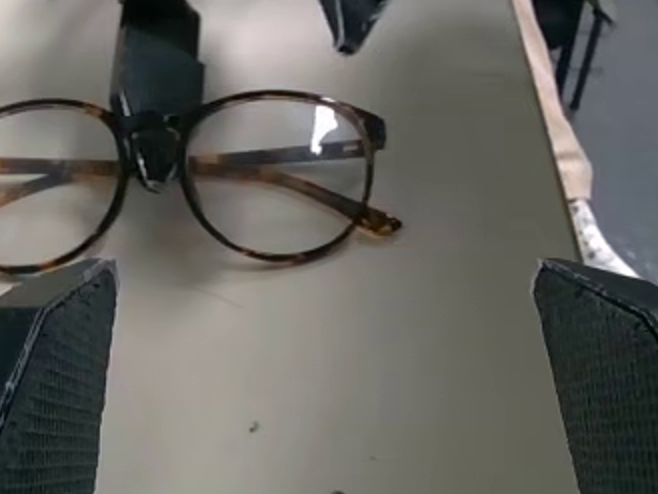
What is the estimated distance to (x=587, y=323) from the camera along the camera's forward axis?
93 mm

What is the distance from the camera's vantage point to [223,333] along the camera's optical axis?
0.194 m

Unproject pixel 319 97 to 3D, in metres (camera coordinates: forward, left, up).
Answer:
(0.272, 0.004, 0.051)

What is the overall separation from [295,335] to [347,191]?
58 millimetres

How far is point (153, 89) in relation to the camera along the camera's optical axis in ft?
0.751

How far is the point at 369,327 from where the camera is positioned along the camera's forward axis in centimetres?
19.8

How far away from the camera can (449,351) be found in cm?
19.4

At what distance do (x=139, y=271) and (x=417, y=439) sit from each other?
0.085 m

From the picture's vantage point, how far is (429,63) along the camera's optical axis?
297mm

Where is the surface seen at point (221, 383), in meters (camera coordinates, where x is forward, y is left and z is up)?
(0.183, 0.025, -0.031)

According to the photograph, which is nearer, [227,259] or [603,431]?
[603,431]

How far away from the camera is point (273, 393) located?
7.15 inches

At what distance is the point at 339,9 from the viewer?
17.7 cm

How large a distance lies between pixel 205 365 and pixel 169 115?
0.257ft

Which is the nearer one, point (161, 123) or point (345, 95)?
point (161, 123)

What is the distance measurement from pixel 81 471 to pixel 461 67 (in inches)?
9.57

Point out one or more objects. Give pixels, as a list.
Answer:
- glasses [257, 157]
